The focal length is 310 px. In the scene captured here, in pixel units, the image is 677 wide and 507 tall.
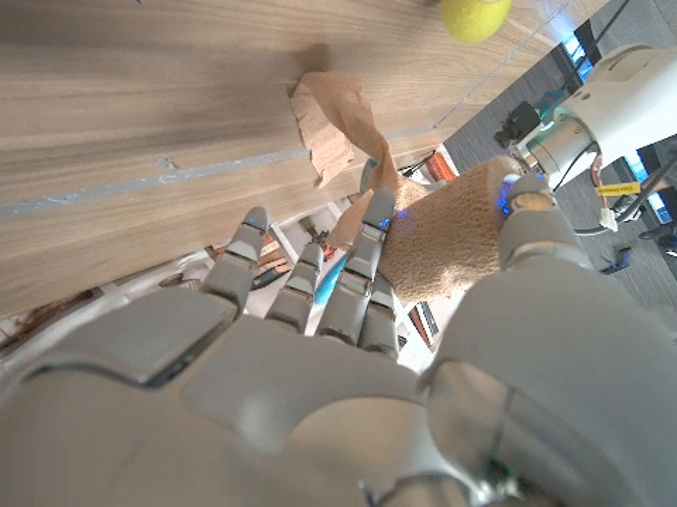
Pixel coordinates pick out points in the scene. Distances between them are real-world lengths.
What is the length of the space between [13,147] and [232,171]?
0.679 ft

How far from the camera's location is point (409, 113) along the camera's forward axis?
578 millimetres

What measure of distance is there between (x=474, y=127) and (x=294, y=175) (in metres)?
1.778

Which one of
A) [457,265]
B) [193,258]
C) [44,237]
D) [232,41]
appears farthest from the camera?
[193,258]

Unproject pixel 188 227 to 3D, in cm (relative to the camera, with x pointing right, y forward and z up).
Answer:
(-22.7, 49.7, 3.6)

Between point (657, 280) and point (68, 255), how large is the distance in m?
2.355

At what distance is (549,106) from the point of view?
30.4cm

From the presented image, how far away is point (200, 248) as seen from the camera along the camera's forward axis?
608mm

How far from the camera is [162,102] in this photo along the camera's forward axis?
26.1 cm

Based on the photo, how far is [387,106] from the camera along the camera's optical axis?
0.496 metres

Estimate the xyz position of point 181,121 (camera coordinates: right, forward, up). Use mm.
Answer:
(-137, 290, 107)

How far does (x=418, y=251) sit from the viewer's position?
0.449 ft

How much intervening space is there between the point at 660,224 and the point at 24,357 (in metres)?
2.355

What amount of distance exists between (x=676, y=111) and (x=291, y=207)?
0.585 metres

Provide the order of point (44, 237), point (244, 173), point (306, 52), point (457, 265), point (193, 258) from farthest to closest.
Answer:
point (193, 258) → point (244, 173) → point (44, 237) → point (306, 52) → point (457, 265)

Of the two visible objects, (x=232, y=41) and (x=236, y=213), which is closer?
(x=232, y=41)

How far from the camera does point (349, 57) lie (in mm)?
336

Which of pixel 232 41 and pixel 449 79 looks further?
pixel 449 79

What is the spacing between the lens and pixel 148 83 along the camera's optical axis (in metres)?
0.240

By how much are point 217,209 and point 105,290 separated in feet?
0.694

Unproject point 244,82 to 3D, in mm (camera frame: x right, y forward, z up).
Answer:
(-82, 288, 139)

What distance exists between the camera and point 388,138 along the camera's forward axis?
2.085 ft

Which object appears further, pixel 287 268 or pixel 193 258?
pixel 287 268
